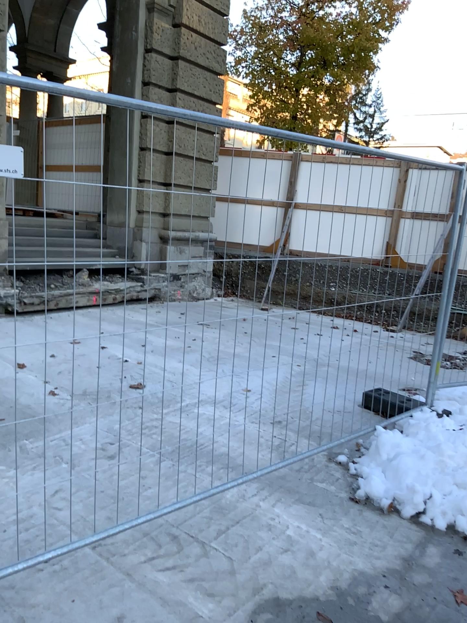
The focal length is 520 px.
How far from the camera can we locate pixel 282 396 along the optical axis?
4.41m

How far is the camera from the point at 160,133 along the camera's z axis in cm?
207

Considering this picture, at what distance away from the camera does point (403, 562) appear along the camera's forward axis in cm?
244

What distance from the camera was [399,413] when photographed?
13.6 ft

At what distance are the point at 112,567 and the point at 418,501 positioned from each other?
165 centimetres

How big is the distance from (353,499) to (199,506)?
88 cm

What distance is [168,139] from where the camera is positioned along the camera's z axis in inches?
82.4

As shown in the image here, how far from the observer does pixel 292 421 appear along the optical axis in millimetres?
3984

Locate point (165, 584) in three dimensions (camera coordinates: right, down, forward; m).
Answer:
(-0.29, 1.19, 2.22)

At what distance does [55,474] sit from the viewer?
2795 mm

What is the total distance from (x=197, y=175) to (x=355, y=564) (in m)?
1.91

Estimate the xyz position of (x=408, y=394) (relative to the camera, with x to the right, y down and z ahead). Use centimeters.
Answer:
(149, 76, 440)

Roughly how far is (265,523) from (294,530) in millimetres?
154

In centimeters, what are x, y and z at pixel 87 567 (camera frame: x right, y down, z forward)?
(-64, 115, 228)

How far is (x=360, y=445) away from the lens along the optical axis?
140 inches

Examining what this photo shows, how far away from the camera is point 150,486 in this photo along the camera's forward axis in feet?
9.78

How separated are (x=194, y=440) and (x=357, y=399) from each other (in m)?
1.59
